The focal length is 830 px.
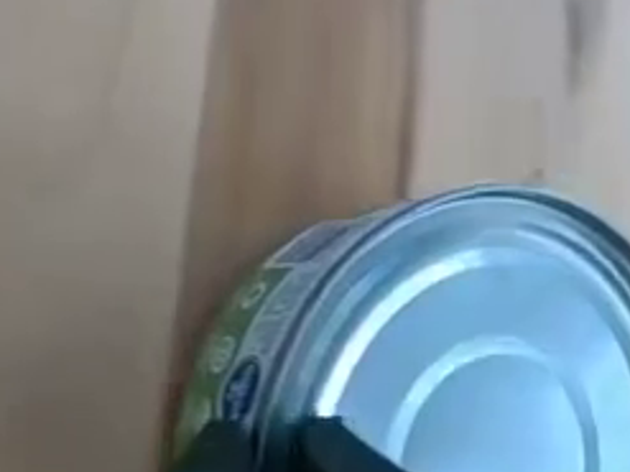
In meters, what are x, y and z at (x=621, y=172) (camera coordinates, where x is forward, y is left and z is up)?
(0.177, -0.061, 0.012)

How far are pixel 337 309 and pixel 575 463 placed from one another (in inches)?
1.92

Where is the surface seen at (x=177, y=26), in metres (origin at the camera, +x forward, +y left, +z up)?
(0.130, 0.022, 0.032)

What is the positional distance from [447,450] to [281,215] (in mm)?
46

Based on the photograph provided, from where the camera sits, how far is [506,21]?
0.163 m

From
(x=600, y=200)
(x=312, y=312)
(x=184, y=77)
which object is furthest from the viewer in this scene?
(x=600, y=200)

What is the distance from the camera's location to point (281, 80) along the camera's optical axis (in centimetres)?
13.9

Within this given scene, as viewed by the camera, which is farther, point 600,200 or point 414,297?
point 600,200

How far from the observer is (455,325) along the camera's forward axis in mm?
122

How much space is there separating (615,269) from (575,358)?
0.016 metres

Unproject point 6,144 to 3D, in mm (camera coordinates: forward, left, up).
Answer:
(116, 44, 13)

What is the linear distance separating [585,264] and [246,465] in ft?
0.225

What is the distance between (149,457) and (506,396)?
0.055m

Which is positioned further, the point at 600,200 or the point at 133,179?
the point at 600,200

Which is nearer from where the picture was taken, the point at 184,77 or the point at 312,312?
the point at 312,312

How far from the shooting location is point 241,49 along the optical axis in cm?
13.5

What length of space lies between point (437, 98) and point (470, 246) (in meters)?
0.041

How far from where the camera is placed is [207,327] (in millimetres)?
130

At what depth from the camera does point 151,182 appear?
0.416ft

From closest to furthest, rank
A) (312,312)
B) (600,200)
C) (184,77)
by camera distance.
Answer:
(312,312), (184,77), (600,200)

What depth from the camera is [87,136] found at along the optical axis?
122mm

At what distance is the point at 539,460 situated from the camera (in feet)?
0.419

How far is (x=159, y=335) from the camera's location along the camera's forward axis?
0.126 m
